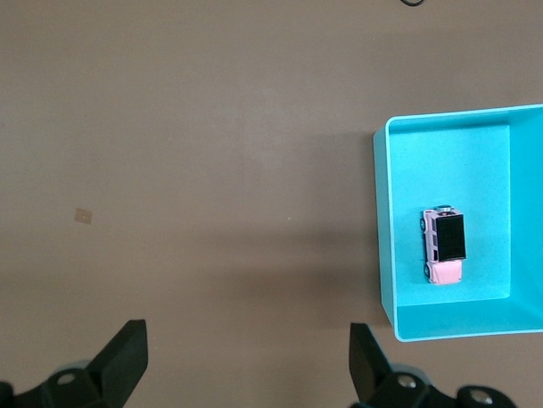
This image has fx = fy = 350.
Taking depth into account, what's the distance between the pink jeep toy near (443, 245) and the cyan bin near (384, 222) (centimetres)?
10.0 centimetres

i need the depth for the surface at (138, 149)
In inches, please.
22.7 inches

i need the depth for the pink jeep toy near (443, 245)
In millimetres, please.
527 millimetres

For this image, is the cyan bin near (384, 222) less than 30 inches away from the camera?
Yes

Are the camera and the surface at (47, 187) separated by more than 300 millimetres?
Yes

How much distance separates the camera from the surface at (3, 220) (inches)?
23.4 inches

